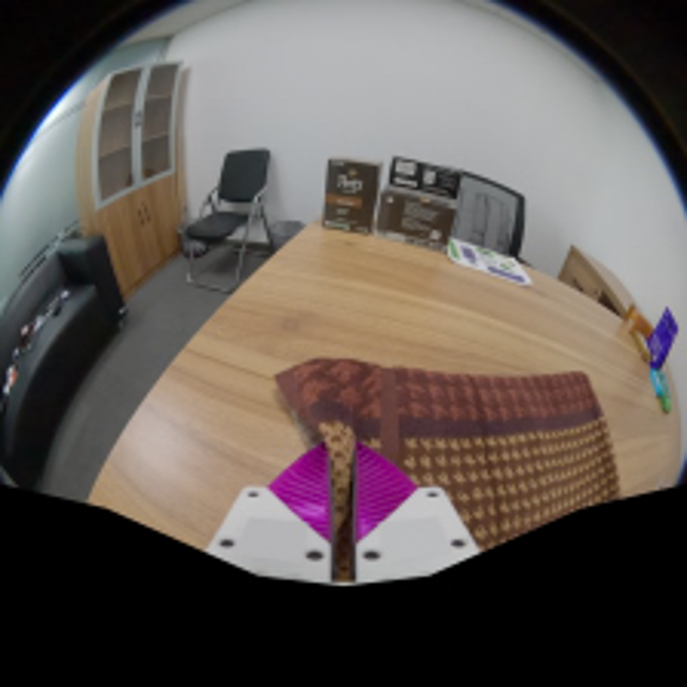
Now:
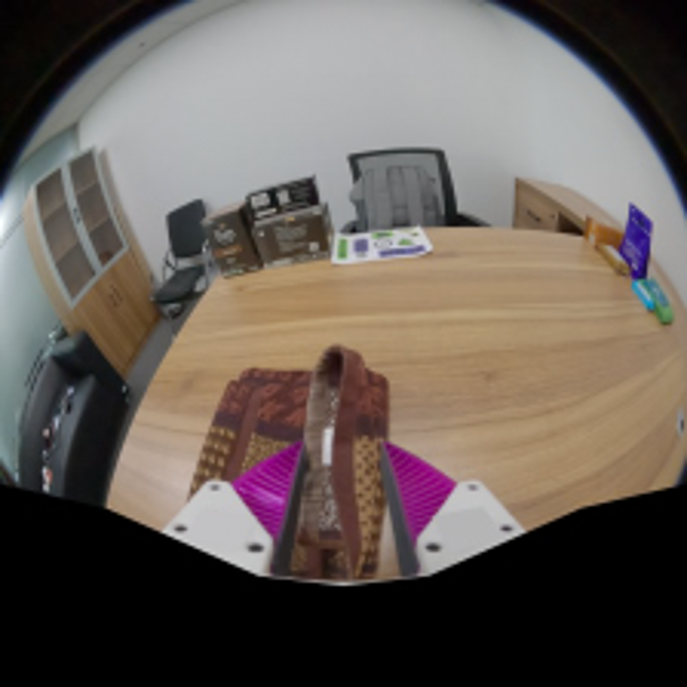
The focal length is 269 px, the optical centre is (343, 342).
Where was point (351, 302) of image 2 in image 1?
[477, 302]
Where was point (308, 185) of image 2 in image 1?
[454, 178]
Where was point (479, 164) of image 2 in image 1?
[541, 220]
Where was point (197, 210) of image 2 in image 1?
[262, 159]
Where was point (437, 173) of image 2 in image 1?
[513, 215]
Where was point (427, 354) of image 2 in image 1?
[546, 371]
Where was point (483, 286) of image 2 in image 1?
[569, 331]
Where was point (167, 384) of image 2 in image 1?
[252, 315]
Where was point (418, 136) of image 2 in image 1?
[498, 174]
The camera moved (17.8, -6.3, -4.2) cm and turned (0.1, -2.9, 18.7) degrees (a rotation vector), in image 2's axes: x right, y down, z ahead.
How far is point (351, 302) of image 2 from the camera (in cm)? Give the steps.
In image 1: (477, 302)
Lens distortion: too large to triangulate
Depth ~ 39.7 cm
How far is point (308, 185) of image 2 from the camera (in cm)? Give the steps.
In image 1: (454, 178)
Lens distortion: too large to triangulate
Depth ~ 42.0 cm
